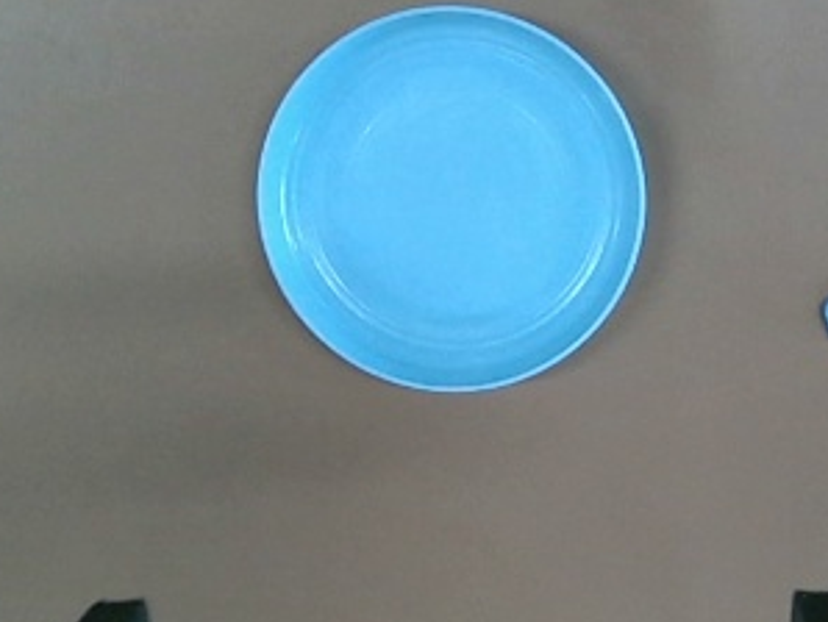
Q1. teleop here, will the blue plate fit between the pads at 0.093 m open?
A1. No.

